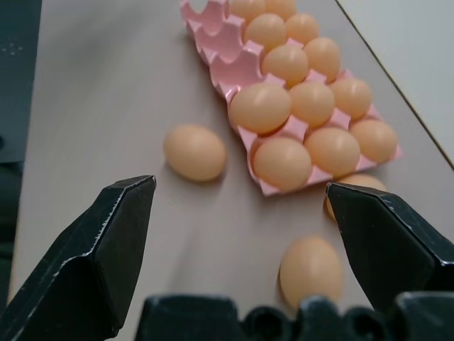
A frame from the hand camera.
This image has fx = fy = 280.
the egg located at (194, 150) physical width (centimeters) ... 4.9
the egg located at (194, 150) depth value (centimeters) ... 19.8
